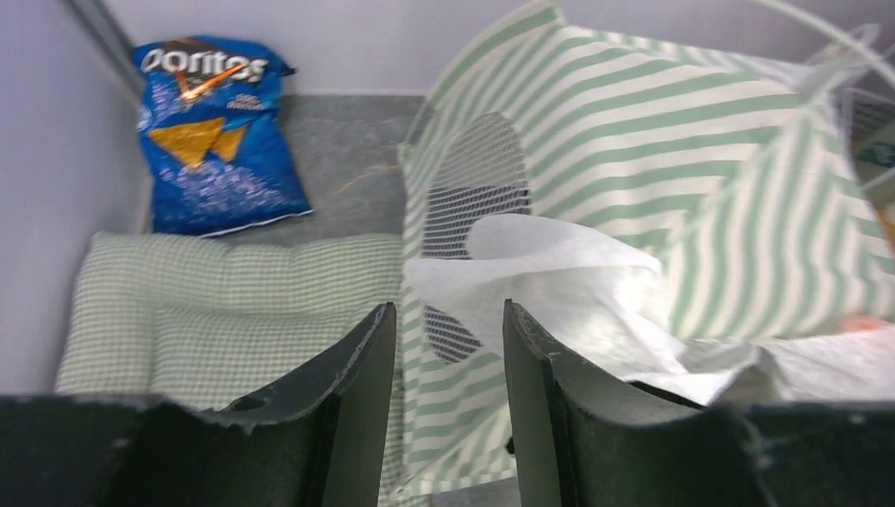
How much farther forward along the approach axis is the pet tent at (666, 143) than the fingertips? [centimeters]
13.0
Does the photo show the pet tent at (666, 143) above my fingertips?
Yes.
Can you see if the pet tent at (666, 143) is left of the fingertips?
No.
